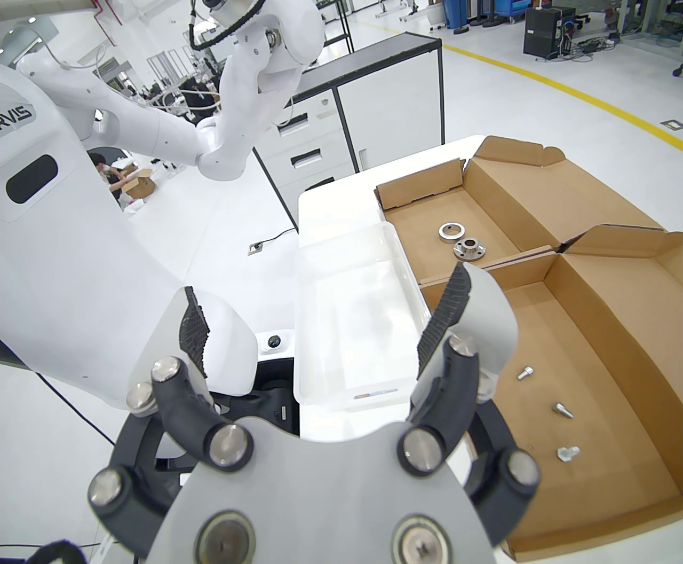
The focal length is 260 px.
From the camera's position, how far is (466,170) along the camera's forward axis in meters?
0.597

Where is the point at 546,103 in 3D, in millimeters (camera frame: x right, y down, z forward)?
(1864, -1447, 2018)

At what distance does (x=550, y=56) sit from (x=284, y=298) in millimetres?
3974

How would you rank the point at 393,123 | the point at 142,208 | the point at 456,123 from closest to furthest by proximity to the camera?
1. the point at 393,123
2. the point at 456,123
3. the point at 142,208

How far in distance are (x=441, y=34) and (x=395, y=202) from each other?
5528mm

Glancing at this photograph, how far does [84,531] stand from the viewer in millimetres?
1064

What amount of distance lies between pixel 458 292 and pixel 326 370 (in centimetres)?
38.7

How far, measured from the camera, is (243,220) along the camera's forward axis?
2427mm

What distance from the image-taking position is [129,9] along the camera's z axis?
12.762 ft

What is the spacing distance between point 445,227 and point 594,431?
15.71 inches

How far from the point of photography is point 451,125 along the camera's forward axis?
2.286 meters

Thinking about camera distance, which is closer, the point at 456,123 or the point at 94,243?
the point at 94,243

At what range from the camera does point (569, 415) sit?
28.4 centimetres

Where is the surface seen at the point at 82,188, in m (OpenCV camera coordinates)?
(-0.301, -0.102, 0.298)

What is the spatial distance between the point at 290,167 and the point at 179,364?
1.074m

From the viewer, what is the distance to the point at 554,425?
28.7 cm

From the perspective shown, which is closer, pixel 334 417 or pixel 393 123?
pixel 334 417

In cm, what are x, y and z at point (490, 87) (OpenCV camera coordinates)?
(168.6, -193.6, 251.8)

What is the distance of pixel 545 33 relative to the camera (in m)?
2.509

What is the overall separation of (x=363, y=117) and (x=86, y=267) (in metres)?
0.944

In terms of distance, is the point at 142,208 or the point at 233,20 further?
the point at 142,208

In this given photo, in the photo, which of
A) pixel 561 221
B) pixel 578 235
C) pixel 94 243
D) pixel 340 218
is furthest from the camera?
pixel 340 218

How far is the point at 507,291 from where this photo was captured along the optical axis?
0.418 metres
